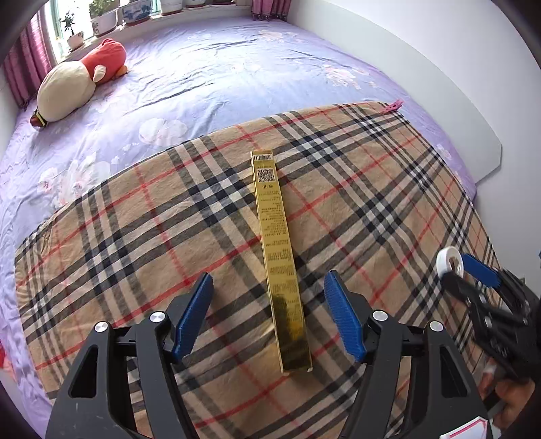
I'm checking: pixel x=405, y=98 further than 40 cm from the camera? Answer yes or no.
Yes
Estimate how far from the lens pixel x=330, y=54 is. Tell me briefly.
Approximately 89.1 cm.
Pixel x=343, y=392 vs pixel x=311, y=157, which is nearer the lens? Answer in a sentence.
The nearer one is pixel x=343, y=392.
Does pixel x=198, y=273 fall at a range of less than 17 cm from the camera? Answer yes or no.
Yes
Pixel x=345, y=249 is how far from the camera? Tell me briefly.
Roughly 14.5 cm.
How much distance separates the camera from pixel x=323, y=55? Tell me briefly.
Depth: 87.8 cm.
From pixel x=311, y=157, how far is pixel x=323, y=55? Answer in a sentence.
My estimate is 117.5 cm.
